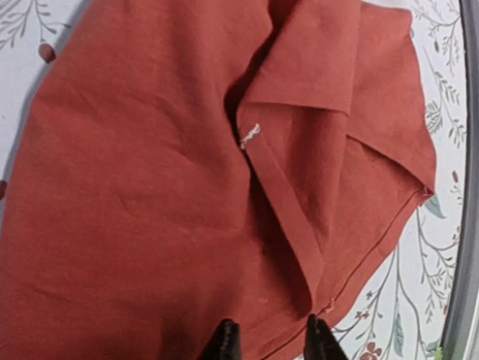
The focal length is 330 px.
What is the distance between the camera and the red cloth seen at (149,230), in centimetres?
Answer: 10.2cm
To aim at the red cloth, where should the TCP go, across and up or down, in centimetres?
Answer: Left 4.1cm / up 2.4cm
